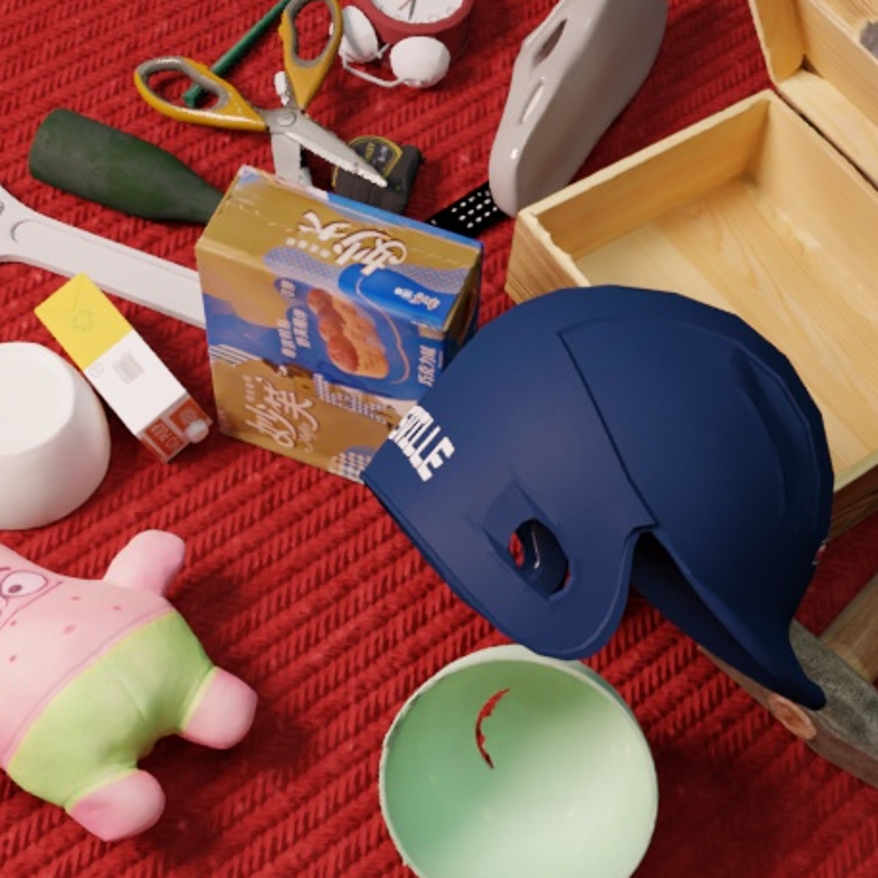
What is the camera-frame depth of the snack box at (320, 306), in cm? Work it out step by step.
Edges: (196, 245), (469, 336)
Physical size parallel to the image plane ≈ 17.5 cm
Apparent size = sqrt((469 - 196)^2 + (336 - 245)^2) = 288 px
Focal length ≈ 1770 px
Depth = focal length * physical size / apparent size = 1770 * 17.5 / 288 = 107.6 cm
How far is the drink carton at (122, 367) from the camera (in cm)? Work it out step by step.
Edges: (57, 289), (188, 446)
Physical size parallel to the image plane ≈ 13.0 cm
Apparent size = sqrt((188 - 57)^2 + (446 - 289)^2) = 204 px
Depth = focal length * physical size / apparent size = 1770 * 13.0 / 204 = 112.8 cm
